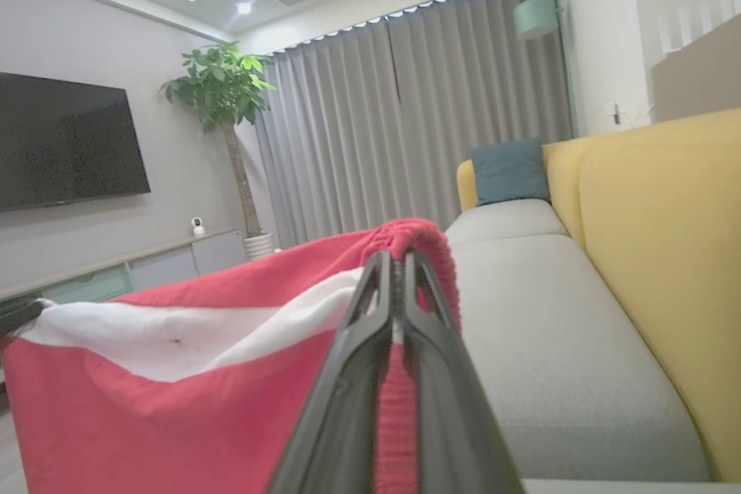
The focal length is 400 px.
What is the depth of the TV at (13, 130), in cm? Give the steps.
True size: about 71.9 cm
Edges: (6, 73), (24, 208)
Apparent size = sqrt((24 - 6)^2 + (208 - 73)^2) = 136 px
Distance from the camera = focal length * true size / apparent size = 400 * 71.9 / 136 = 211.5 cm
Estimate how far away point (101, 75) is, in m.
2.624
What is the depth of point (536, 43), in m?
3.314
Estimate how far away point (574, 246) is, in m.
1.302
